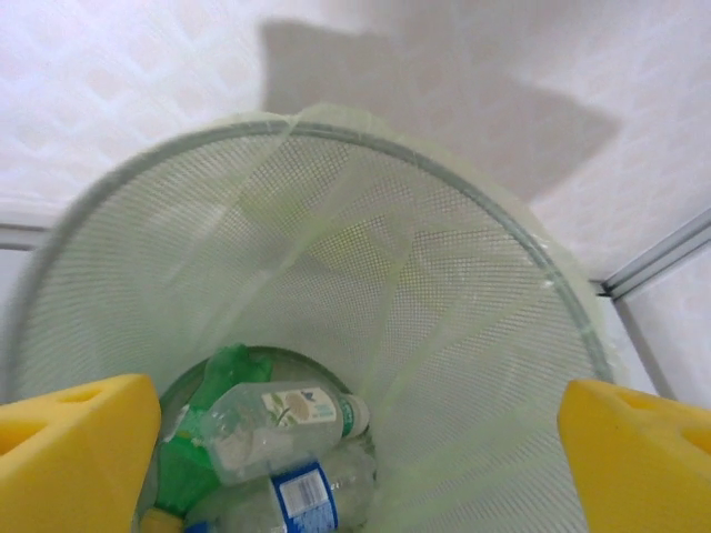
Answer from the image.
**tcp to the bin at (x=444, y=279) along the approach axis, how far
Use cm.**
The bin at (x=444, y=279) lies ahead of the gripper tips, along the gripper axis, by 19.2 cm.

**To point the jaws dead-on at the green cap at (x=279, y=416), how much should they move horizontally and vertically in the end effector's frame? Use cm.**
You point straight at the green cap at (x=279, y=416) after moving 6.5 cm left and 21.0 cm down.

**Please report the left/right offset of the bin at (x=444, y=279) from the gripper. Use cm.**
The left-right offset of the bin at (x=444, y=279) with respect to the end effector is 5.9 cm right.

**How far should you strafe to line up with the blue-labelled bottle at (x=306, y=493)? Use cm.**
In the left-right direction, the blue-labelled bottle at (x=306, y=493) is displaced from the claw by 4.2 cm left.

**Given the gripper's current pointing direction, how far ahead of the fingertips is the blue-labelled bottle at (x=306, y=493)? Use cm.**
The forward offset of the blue-labelled bottle at (x=306, y=493) from the gripper's fingertips along the tool axis is 14.1 cm.

